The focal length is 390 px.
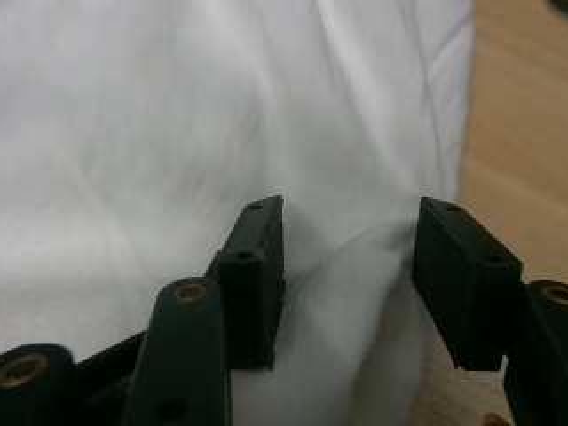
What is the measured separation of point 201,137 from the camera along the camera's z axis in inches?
4.81

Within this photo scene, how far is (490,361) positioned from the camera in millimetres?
70

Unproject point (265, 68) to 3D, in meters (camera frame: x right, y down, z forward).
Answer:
(-0.006, -0.050, 0.133)

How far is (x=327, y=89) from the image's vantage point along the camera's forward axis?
127 mm

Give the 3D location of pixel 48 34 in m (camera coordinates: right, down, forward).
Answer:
(-0.092, -0.070, 0.158)

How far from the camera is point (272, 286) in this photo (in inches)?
3.17

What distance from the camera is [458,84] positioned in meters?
0.14

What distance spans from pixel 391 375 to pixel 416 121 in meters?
0.07

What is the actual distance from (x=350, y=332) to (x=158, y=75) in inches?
4.71

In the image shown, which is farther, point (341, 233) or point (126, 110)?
point (126, 110)

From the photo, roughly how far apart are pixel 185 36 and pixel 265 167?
0.08 metres

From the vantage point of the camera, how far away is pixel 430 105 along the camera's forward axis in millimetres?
122

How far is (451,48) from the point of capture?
14.4cm

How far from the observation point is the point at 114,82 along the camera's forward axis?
149 mm

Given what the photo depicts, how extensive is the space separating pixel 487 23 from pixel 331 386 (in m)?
0.16

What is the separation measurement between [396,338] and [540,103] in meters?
0.12

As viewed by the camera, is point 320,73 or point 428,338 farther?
point 320,73

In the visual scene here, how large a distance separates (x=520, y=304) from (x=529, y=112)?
109 mm

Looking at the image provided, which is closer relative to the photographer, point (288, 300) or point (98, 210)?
point (288, 300)

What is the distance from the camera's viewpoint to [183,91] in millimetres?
134

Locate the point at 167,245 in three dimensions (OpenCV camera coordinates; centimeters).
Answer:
(-3.1, 0.9, 10.5)
